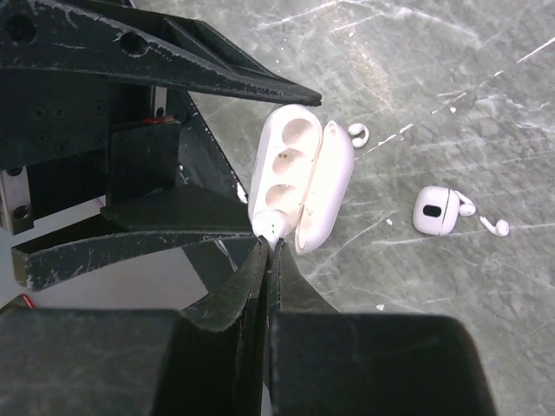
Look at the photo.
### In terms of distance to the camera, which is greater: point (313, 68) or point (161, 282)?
Point (161, 282)

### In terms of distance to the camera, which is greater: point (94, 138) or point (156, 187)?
Point (156, 187)

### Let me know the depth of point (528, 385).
39.2 centimetres

